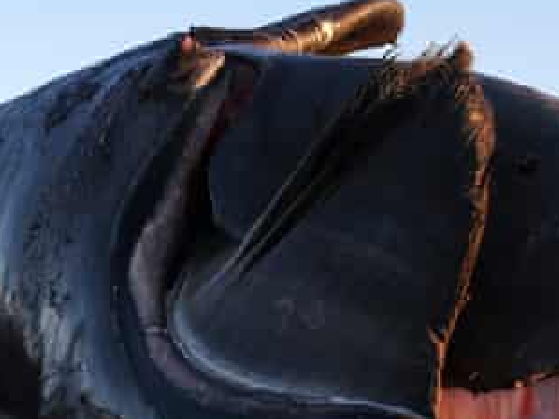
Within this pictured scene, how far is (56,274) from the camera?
378 centimetres

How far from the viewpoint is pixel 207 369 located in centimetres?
308

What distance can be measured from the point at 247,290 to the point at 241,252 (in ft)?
0.42

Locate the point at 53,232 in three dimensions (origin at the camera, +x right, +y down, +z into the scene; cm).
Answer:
(-71, 7, 389)

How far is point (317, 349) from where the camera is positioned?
2.90 metres

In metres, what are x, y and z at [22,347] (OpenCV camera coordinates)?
(-0.82, 0.44, 3.98)

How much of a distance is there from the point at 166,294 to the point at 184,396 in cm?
41

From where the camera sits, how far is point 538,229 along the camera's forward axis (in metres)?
3.03

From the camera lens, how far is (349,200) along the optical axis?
3032 millimetres

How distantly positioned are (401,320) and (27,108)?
227 cm

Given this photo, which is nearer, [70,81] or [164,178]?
[164,178]

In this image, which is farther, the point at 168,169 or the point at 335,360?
the point at 168,169

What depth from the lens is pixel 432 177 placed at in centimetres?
296

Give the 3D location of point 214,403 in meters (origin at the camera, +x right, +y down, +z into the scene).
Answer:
(-0.15, 0.46, 2.98)

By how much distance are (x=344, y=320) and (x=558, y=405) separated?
20.7 inches

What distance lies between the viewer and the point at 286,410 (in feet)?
9.26

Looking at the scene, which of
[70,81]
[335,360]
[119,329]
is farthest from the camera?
[70,81]

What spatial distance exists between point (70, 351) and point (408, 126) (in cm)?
123

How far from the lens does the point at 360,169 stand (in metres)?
3.07

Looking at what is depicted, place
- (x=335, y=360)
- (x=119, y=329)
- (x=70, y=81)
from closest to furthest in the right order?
(x=335, y=360), (x=119, y=329), (x=70, y=81)

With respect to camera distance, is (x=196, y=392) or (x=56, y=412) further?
(x=56, y=412)

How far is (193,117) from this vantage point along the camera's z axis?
362 centimetres

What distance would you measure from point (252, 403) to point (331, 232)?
0.44 m
